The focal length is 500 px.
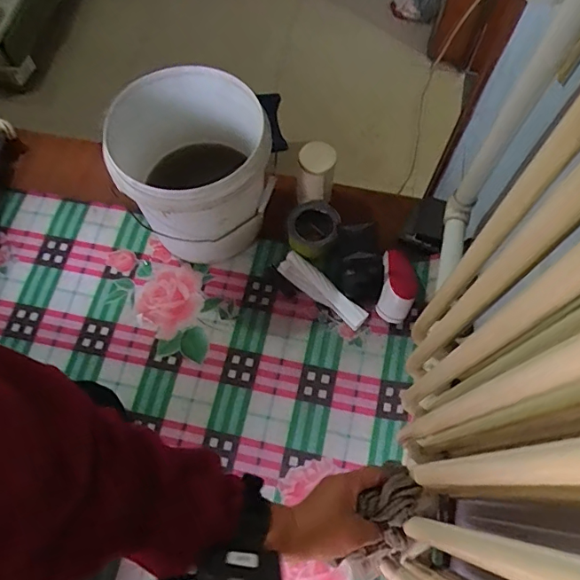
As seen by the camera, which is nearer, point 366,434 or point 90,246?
point 366,434

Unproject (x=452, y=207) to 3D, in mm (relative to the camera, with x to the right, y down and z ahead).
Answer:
(265, -134, 810)

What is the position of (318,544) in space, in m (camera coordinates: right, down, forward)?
(0.026, 0.233, 0.456)

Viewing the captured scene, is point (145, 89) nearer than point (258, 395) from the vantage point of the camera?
Yes

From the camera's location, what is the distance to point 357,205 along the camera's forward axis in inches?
39.36

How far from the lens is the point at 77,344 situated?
2.917ft

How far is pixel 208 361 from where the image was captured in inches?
34.76

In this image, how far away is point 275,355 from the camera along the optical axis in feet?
2.932

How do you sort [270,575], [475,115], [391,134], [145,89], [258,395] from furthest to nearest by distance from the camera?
[391,134] > [475,115] > [258,395] > [145,89] > [270,575]

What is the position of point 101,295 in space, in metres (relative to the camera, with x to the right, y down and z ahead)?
(-0.347, 0.011, 0.915)

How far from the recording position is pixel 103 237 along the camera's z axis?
0.961 m

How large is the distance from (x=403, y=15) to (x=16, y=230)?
5.732ft

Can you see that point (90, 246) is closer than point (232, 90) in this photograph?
No

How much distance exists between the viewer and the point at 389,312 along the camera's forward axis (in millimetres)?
869

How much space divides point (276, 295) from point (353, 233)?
195mm

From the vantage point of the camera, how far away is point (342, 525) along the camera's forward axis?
466 mm

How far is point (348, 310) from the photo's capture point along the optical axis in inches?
36.09

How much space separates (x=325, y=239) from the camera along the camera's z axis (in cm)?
92.3

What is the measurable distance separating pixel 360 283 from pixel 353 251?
10.0cm

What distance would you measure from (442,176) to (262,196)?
60.0cm

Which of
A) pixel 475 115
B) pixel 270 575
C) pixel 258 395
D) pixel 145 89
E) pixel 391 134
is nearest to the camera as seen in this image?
pixel 270 575

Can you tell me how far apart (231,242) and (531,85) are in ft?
1.704

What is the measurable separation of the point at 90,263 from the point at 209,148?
311 mm
